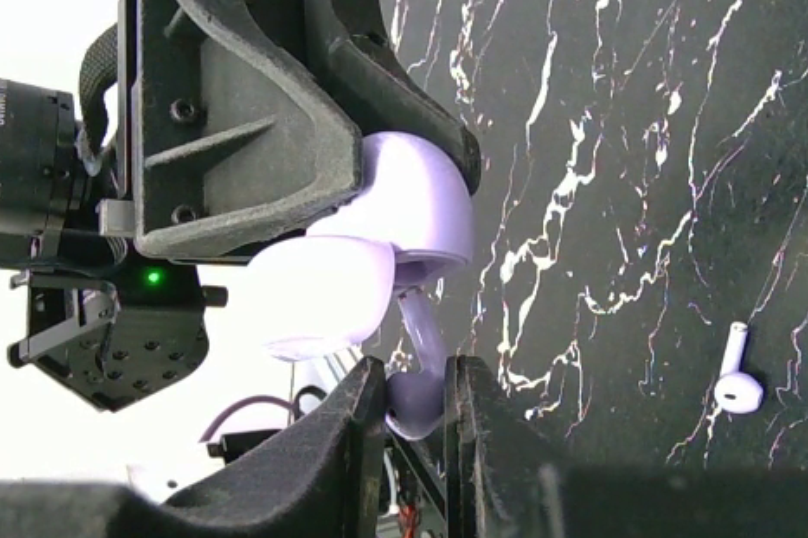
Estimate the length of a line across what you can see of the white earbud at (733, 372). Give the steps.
Actual size ≈ 2.7 cm
Edge pixels: (726, 342), (744, 413)
Apparent size = √((744 - 726)² + (413 - 342)²) = 73 px
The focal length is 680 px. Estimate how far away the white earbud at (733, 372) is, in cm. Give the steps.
Depth = focal length · actual size / apparent size = 680 · 2.7 / 73 = 25.2 cm
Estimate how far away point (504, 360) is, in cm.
40.8
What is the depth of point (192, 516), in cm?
4.0
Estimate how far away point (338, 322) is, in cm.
12.5
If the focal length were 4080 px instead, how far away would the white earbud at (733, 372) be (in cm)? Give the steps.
Depth = focal length · actual size / apparent size = 4080 · 2.7 / 73 = 150.9 cm
